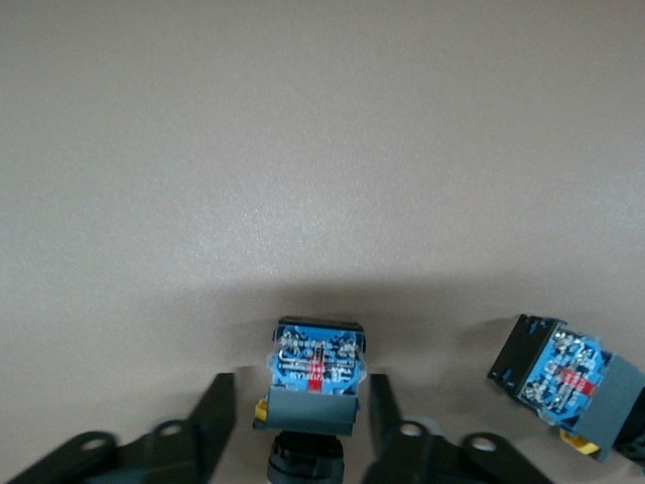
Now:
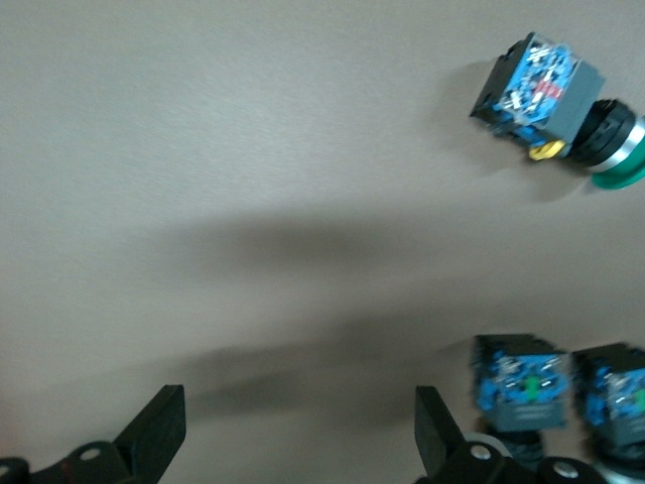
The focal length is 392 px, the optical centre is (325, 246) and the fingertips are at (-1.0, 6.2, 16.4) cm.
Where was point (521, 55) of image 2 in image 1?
[544, 343]
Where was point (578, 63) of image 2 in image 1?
[612, 358]
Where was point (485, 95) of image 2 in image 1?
[503, 365]
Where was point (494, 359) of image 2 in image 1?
out of view
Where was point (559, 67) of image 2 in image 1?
[589, 361]
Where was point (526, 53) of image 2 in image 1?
[550, 342]
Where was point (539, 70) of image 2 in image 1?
[566, 361]
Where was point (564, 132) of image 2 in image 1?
[600, 437]
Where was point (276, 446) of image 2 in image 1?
out of view
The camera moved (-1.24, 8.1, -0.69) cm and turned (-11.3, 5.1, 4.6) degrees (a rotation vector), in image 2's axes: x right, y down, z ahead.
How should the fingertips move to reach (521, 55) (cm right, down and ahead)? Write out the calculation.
Match in image 1: (544, 343)
Lens distortion: small
Corrected for the turn = (544, 343) rotated by (11.3, -5.1, -4.6) degrees = (499, 246)
Shift in y = 246 − 55 = 191 px
Pixels from centre = 246 − 246 = 0 px
Depth = (focal length × move down − pixels from centre × move ahead) / shift = (392 × 8.1 − 0 × (-0.69)) / 191 = (3175.2 − 0) / 191 = 3175.2 / 191 = 16.6 cm
Right of the camera = (x − centre x) × depth / focal length = (521 − 325) × 16.6 / 392 = 8.3 cm
Down from the camera = (y − centre y) × depth / focal length = (55 − 246) × 16.6 / 392 = -8.1 cm
From the fingertips = (right, down, depth) − fingertips = (8.3, -8.1, 16.6) − (-1.0, 6.2, 16.4) = (9.3, -14.3, 0.2) cm
Between the fingers? no
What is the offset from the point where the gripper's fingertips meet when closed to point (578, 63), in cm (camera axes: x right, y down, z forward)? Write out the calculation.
Match in image 1: (612, 358)
Lens distortion: small
Corrected for the turn = (612, 358) rotated by (11.3, -5.1, -4.6) degrees = (559, 254)
Shift in y = 254 − 63 = 191 px
Pixels from centre = 254 − 246 = 8 px
Depth = (focal length × move down − pixels from centre × move ahead) / shift = (392 × 8.1 − 8 × (-0.69)) / 191 = (3175.2 − (-5.52)) / 191 = 3180.72 / 191 = 16.7 cm
Right of the camera ≈ 10.9 cm
Down from the camera ≈ -7.9 cm
From the fingertips = (right, down, depth) − fingertips = (10.9, -7.9, 16.7) − (-1.0, 6.2, 16.4) = (11.9, -14.1, 0.3) cm
Between the fingers? no
